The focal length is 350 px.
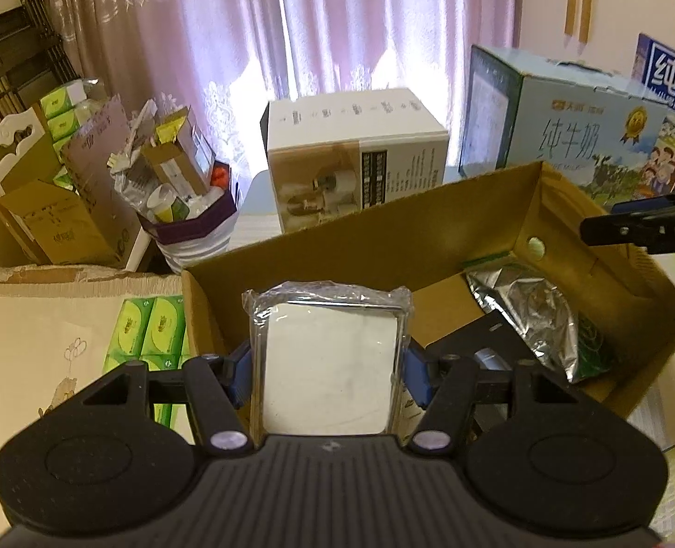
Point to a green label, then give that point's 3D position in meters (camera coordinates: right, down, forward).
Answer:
(591,351), at (0.207, 0.066, 0.223)

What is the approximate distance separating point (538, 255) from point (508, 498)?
344 mm

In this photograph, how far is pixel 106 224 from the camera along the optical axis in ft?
2.493

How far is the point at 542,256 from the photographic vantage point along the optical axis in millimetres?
321

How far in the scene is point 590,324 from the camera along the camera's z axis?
237 mm

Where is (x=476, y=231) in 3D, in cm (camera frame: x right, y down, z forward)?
(13.2, -3.9, 30.9)

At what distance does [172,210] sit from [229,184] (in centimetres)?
17.9

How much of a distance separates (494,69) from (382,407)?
34.5 centimetres

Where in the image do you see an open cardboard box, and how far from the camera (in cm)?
[341, 250], 25.7 cm

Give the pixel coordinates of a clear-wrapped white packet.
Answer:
[329,357]

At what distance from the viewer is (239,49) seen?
102.4cm

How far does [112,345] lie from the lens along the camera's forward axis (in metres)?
0.519

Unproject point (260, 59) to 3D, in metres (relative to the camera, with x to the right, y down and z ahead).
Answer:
(-0.272, -0.761, 1.044)

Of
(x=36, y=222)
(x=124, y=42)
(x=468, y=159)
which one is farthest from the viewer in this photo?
(x=124, y=42)

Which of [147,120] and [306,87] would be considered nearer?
[147,120]

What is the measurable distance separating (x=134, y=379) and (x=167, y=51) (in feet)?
4.549

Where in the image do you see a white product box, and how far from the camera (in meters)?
(355, 171), 0.321 meters

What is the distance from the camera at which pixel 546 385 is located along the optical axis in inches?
3.13

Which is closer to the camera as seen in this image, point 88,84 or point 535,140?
point 535,140

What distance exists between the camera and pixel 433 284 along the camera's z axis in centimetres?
34.5

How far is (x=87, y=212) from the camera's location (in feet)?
2.223
